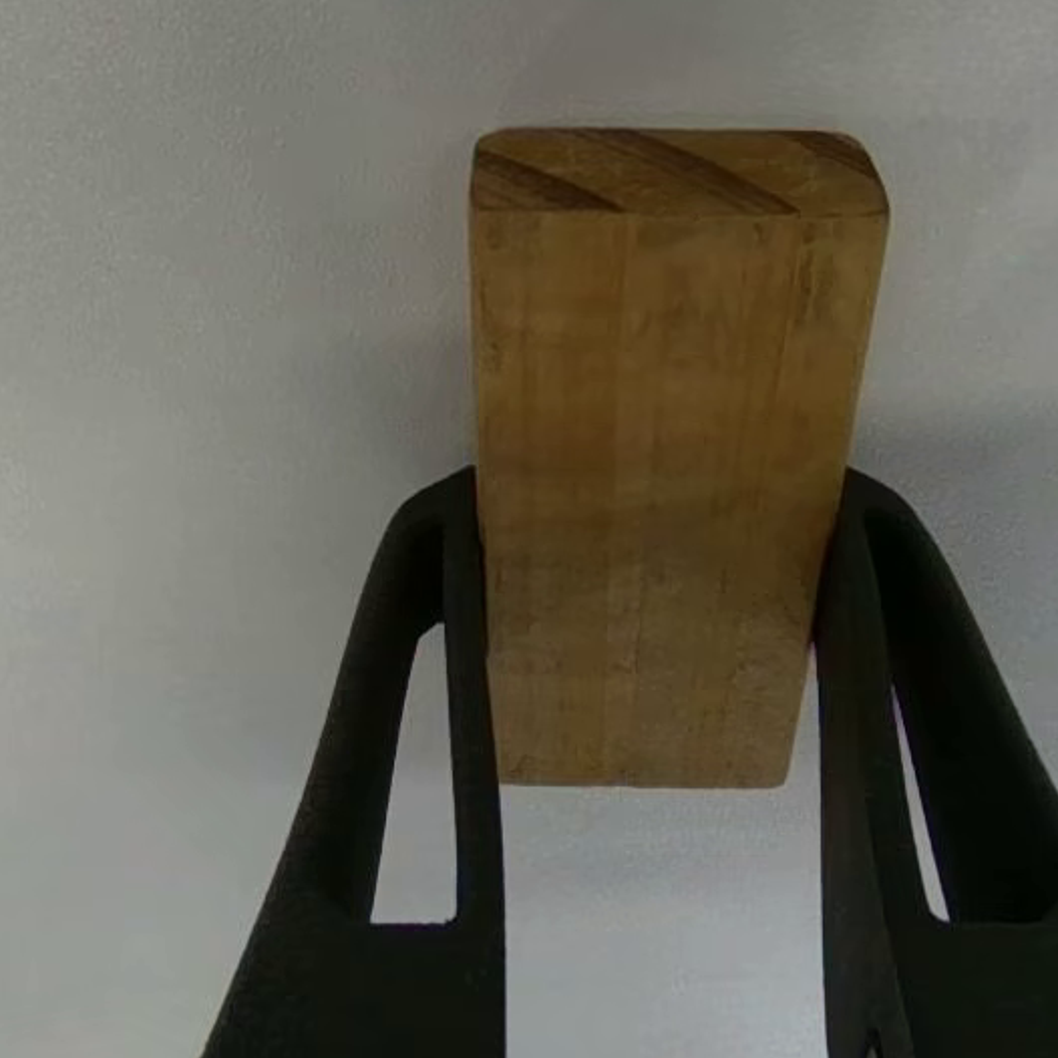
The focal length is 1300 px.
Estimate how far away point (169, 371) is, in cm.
14.1
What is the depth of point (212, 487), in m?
0.150
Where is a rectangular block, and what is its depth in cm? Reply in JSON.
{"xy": [676, 246], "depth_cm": 10.7}
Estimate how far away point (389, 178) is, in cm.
12.7
